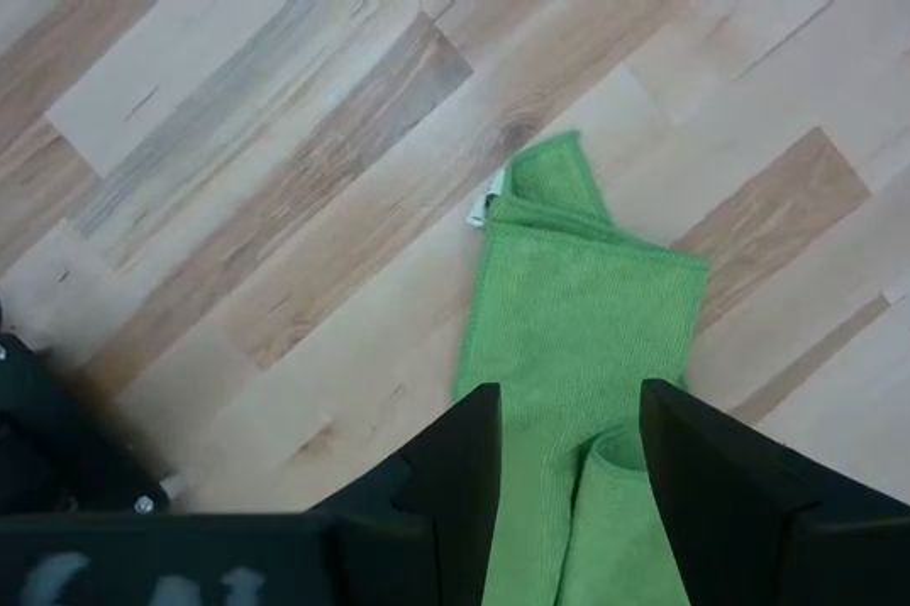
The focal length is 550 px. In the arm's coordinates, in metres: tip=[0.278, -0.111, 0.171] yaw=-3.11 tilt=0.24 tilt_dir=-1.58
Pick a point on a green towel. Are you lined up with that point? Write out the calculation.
Green towel: at (588, 295)
Where the gripper would land: (536, 313)
Gap right in the picture ≈ 0.026 m
Gap up in the picture ≈ 0.009 m
Picture right, in the arm's axes = (cos(yaw), sin(yaw)) = (cos(-3.11), sin(-3.11)) = (-1.000, -0.032)
Picture up, in the arm's axes = (-sin(yaw), cos(yaw)) = (0.032, -1.000)
Move = gap right · picture right + gap up · picture up = 0.026 · (-1.000, -0.032) + 0.009 · (0.032, -1.000) = (-0.026, -0.010) m
Goal = tip + move = (0.278, -0.111) + (-0.026, -0.010) = (0.252, -0.121) m
Length of the move = √((-0.026)² + (-0.010)²) = 0.028 m
Lined up (within 0.02 m)? 0.028 ≥ 0.02, so no
